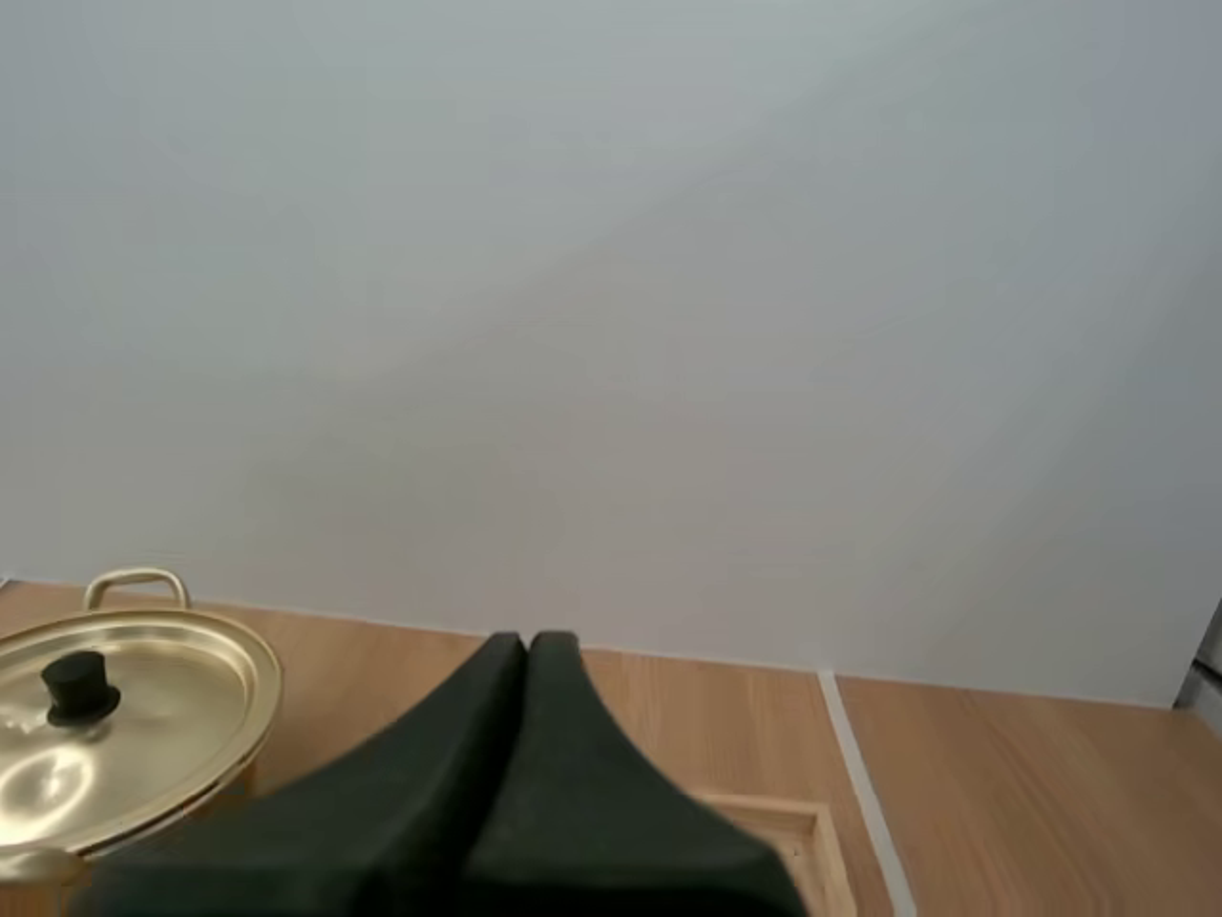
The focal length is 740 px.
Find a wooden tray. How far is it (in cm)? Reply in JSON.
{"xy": [795, 826], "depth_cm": 38.9}
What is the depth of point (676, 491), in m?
0.499
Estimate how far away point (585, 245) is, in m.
0.444
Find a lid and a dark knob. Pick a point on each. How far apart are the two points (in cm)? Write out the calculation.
Lid: at (134, 711), depth: about 33.8 cm
Dark knob: at (83, 696), depth: about 32.7 cm
Gap across the image: about 1.9 cm
Depth gap = 33.8 - 32.7 = 1.1 cm
Total distance = sqrt(gap across the image^2 + depth gap^2) = sqrt(1.9^2 + 1.1^2) = 2.2 cm
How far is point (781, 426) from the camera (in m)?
0.479
